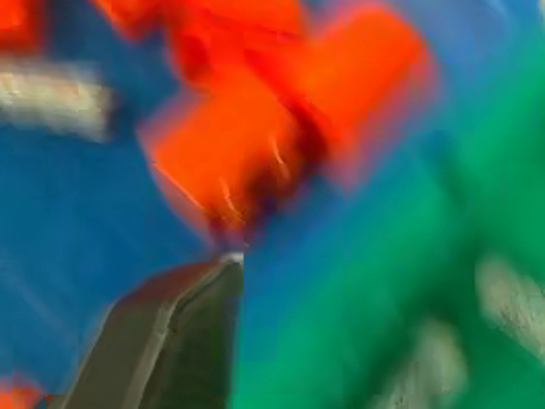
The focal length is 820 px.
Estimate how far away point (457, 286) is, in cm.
18.4
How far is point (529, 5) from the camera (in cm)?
17.4
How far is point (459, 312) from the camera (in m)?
0.183
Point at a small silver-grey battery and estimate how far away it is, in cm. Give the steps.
Location: (34, 93)
Edge pixels: (8, 123), (19, 58)
Span in the image = √((19 - 8)² + (123 - 58)²) = 66 px
Real span ≈ 1.8 cm
Distance from the camera = focal length × real span / span in the image = 820 × 1.8 / 66 = 22.4 cm
